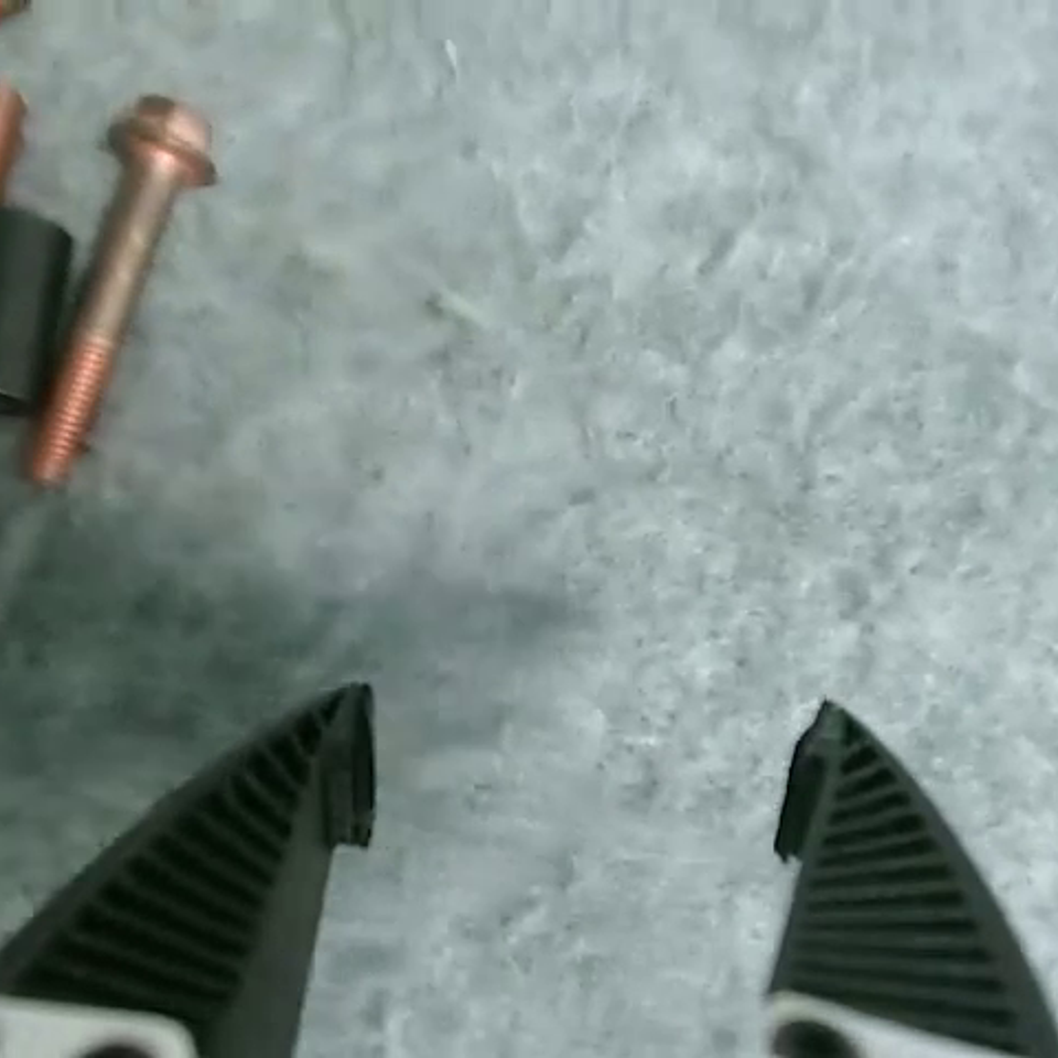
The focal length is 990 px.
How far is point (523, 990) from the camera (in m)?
0.16
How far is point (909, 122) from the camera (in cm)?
19.3
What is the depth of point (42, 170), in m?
0.20
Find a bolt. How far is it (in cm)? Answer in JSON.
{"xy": [120, 287], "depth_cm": 18.4}
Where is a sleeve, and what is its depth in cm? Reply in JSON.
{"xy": [3, 307], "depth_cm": 17.8}
